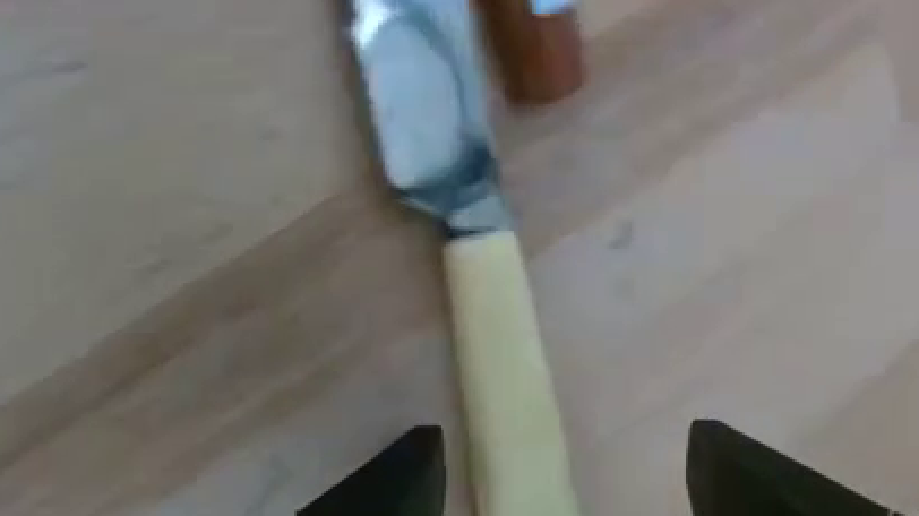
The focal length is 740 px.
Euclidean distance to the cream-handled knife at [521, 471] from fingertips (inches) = 0.3
